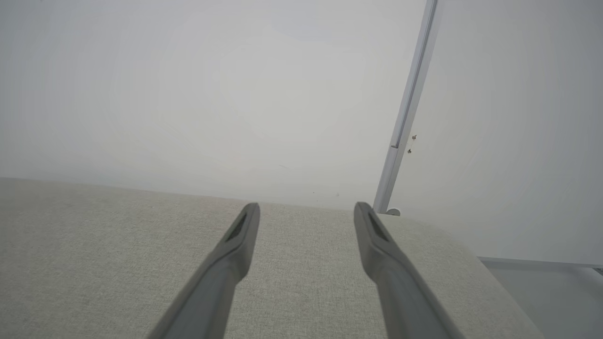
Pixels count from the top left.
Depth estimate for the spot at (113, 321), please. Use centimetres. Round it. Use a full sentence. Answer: Relative to the camera, the spot at (113, 321) sits at a depth of 21 centimetres.
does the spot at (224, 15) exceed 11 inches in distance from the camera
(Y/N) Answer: Y
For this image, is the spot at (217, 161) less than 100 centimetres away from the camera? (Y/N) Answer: Y
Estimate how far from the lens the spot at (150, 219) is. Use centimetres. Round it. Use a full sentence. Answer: The depth of the spot at (150, 219) is 35 centimetres.
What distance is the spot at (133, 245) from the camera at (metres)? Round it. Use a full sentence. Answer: Looking through the camera, the spot at (133, 245) is about 0.30 metres away.
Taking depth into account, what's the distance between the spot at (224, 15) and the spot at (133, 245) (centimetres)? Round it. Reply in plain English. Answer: Straight-line distance, the spot at (224, 15) to the spot at (133, 245): 44 centimetres.
